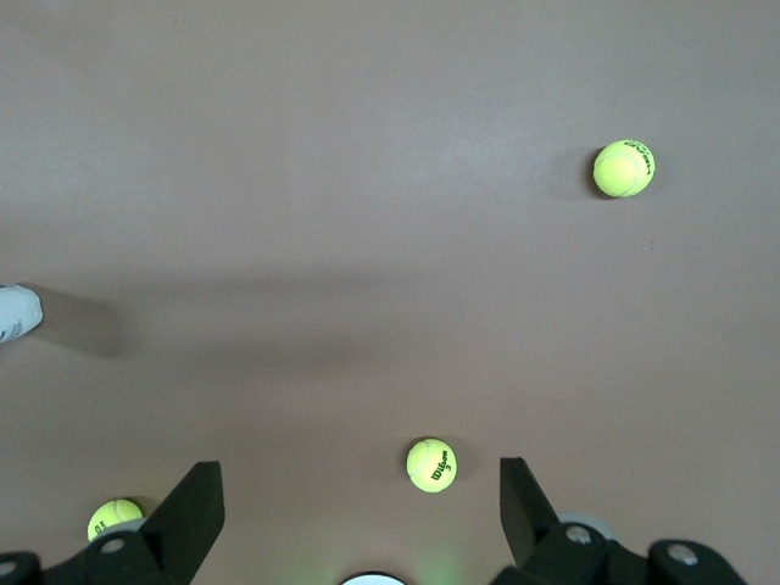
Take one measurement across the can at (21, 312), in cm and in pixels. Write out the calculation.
Real size ≈ 6.4 cm
Edges: (21, 287), (21, 335)
Size in the image = 335 − 287 = 48 px
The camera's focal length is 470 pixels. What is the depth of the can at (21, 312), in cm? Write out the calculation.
Distance from the camera = focal length × real size / size in the image = 470 × 6.4 / 48 = 62.7 cm
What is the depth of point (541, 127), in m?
0.590
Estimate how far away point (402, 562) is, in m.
0.714
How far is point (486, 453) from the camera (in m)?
0.677
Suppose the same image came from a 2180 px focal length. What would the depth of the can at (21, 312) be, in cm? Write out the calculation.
Distance from the camera = focal length × real size / size in the image = 2180 × 6.4 / 48 = 290.7 cm
